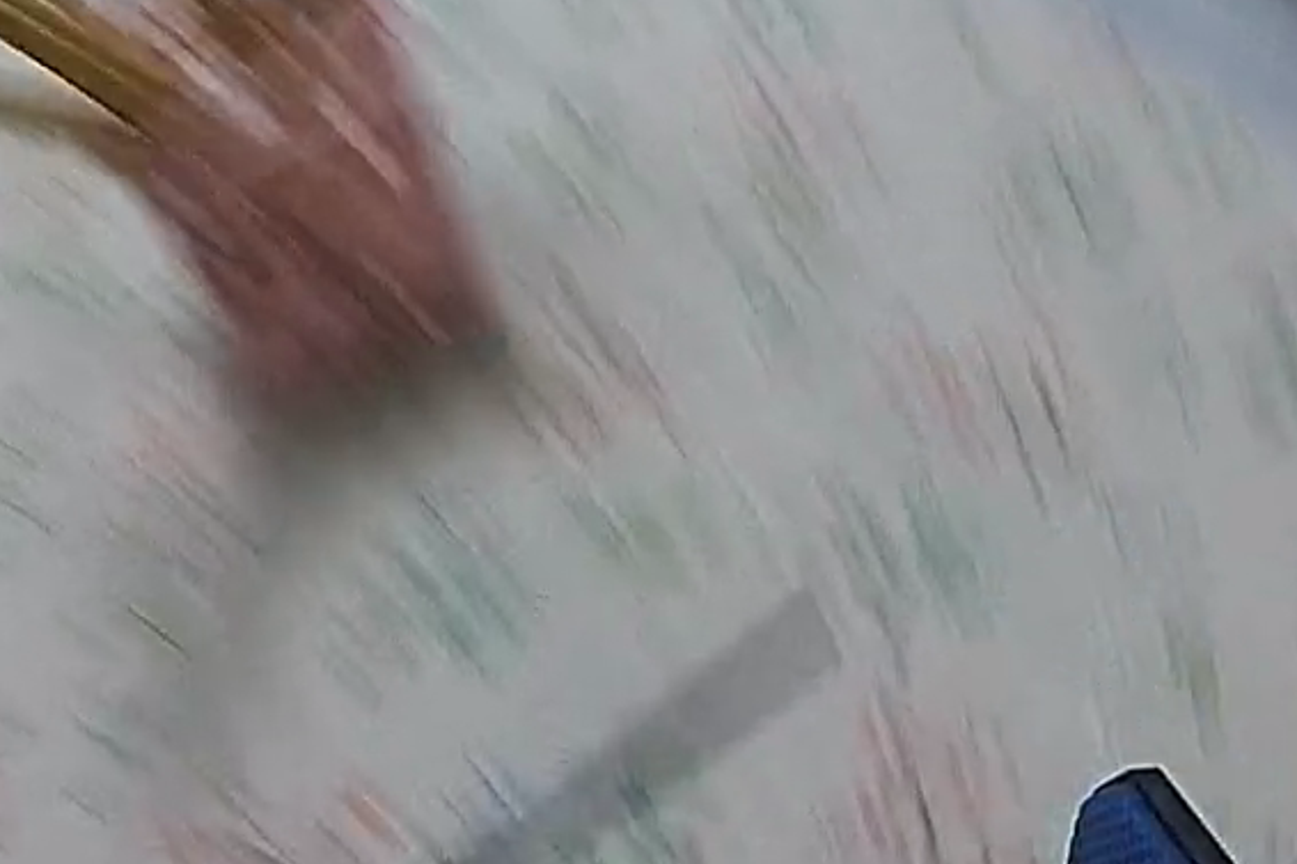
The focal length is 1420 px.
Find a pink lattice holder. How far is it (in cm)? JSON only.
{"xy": [296, 170], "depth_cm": 31.6}
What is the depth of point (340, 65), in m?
0.300
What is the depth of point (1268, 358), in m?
0.302
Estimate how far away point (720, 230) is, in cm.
36.2
